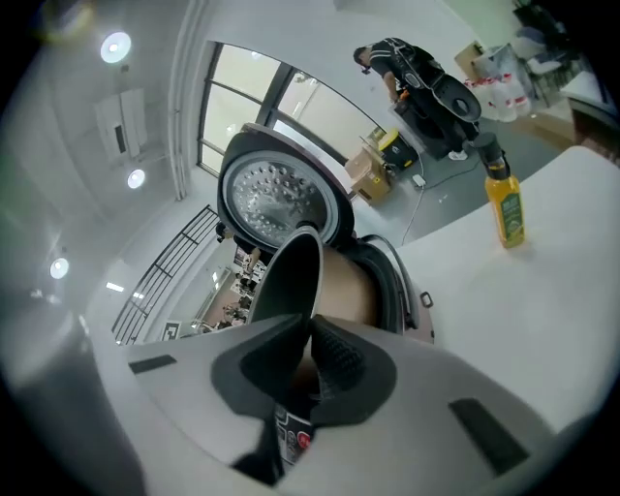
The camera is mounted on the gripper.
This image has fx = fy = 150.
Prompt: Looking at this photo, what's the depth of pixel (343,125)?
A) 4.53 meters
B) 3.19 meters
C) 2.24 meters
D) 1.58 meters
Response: C

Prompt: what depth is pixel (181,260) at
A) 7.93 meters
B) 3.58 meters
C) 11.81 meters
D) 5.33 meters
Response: B

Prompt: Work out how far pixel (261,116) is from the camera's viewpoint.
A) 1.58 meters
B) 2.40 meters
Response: B

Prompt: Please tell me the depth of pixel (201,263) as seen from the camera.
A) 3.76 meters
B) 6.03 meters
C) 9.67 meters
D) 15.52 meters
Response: A

